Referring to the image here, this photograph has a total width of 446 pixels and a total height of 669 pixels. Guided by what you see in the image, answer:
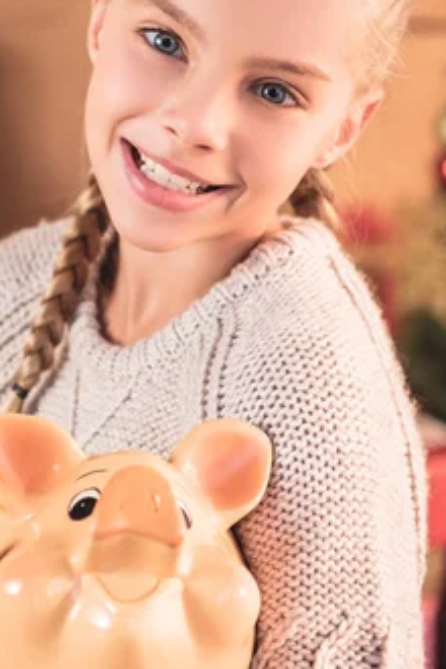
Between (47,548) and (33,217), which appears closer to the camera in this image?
(47,548)

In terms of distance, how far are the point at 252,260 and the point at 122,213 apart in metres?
0.09

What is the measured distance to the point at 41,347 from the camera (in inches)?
43.0

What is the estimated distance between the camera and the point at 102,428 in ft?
3.38

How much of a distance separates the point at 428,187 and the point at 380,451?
2595 mm

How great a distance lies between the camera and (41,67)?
3562 millimetres

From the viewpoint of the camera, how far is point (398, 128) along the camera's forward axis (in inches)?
138

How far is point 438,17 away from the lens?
11.1 feet

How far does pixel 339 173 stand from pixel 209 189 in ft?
1.31

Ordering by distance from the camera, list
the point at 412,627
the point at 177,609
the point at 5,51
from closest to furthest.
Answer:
the point at 177,609
the point at 412,627
the point at 5,51

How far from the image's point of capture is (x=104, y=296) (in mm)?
1131

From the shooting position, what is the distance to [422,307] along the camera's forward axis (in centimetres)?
242

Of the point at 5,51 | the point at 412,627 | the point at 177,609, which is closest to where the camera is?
the point at 177,609

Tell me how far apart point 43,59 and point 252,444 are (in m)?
2.81

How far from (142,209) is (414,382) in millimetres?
1478

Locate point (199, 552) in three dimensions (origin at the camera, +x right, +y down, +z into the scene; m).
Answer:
(-0.01, 0.11, 0.83)

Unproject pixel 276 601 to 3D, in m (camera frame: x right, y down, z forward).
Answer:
(0.03, 0.15, 0.89)

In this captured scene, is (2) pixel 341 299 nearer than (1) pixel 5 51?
Yes

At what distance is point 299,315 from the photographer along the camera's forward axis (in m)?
0.96

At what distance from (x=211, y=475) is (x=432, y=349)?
1557 millimetres

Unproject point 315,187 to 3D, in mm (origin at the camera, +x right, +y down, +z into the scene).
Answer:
(65, -103, 1115)

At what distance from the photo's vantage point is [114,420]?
3.37 ft

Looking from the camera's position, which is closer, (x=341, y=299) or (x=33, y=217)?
(x=341, y=299)
